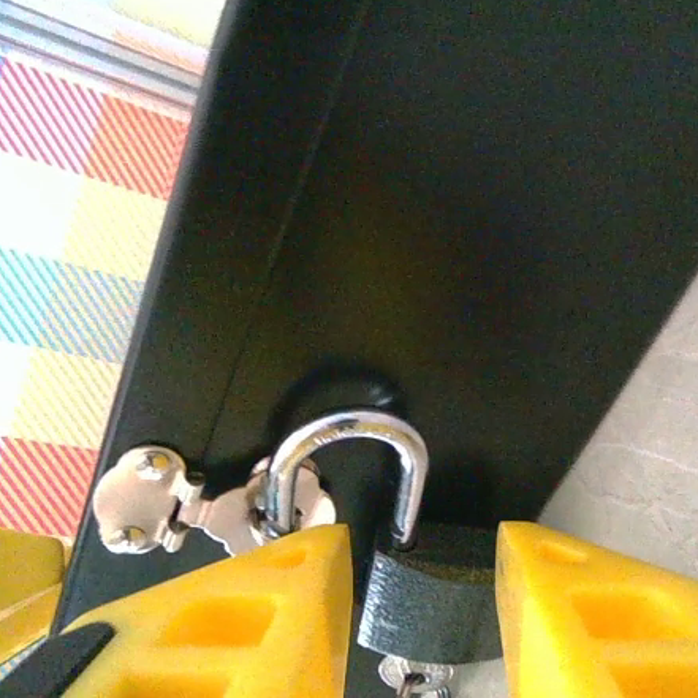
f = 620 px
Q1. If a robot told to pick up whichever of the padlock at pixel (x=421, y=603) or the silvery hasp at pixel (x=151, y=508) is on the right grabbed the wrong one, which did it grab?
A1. The silvery hasp

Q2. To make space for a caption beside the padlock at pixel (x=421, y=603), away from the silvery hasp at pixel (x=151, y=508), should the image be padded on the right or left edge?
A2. Right

